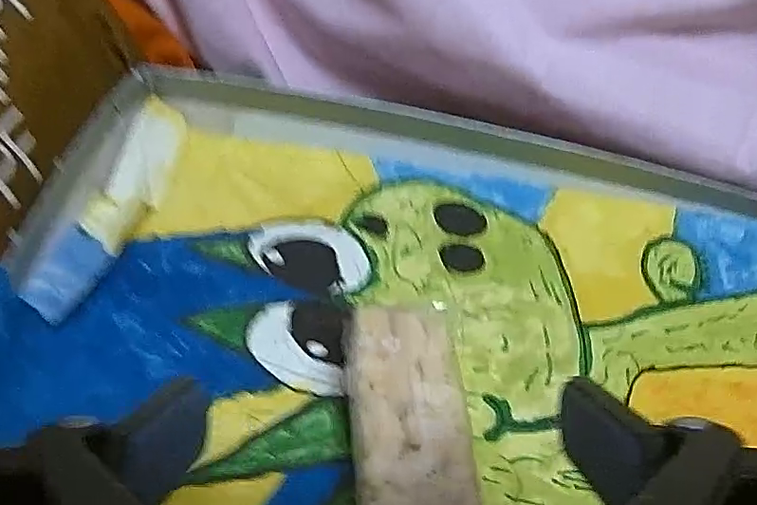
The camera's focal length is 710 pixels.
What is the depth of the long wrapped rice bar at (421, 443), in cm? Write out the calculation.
Physical size: about 3.7 cm
Edge pixels: (351, 456), (471, 434)
Size in pixels = sqrt((471 - 351)^2 + (456 - 434)^2) = 122 px
Distance from the camera = focal length * physical size / size in pixels = 710 * 3.7 / 122 = 21.5 cm
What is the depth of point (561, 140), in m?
0.358
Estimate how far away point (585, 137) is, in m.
0.354
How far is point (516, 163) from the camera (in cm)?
33.9
